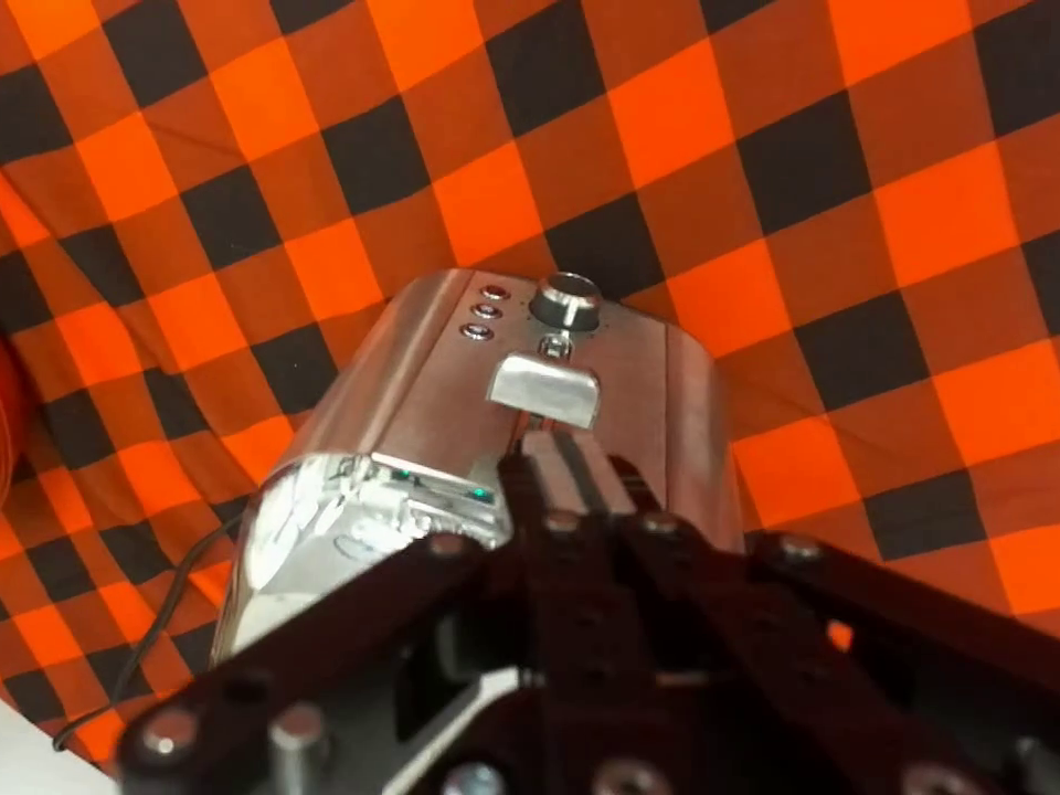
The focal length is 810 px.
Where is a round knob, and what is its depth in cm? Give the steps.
Location: (568, 294)
Edge pixels: (531, 299), (600, 303)
Span in pixels = √((600 - 531)² + (303 - 299)²) = 69 px
Actual span ≈ 2.5 cm
Distance from the camera = focal length × actual span / span in pixels = 810 × 2.5 / 69 = 29.3 cm
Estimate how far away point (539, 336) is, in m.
0.298
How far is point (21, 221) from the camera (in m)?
0.422
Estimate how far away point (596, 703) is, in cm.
8.4
